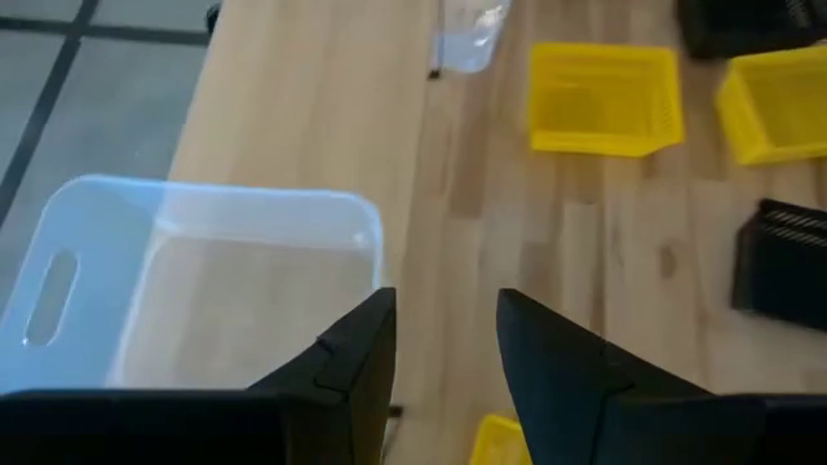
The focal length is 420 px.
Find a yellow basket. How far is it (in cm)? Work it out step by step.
Location: (604, 88)
Edges: (604, 154), (608, 45)
Size in the image = √((608 - 604)² + (154 - 45)²) = 109 px
Actual size ≈ 11.9 cm
Distance from the camera = focal length · actual size / size in the image = 420 · 11.9 / 109 = 45.9 cm
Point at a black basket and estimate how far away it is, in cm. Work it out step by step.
Location: (779, 282)
Edges: (778, 318), (790, 204)
Size in the image = √((790 - 778)² + (318 - 204)²) = 115 px
Actual size ≈ 11.3 cm
Distance from the camera = focal length · actual size / size in the image = 420 · 11.3 / 115 = 41.3 cm
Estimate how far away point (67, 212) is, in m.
0.242
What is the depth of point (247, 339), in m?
0.290
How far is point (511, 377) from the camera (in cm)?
9.4
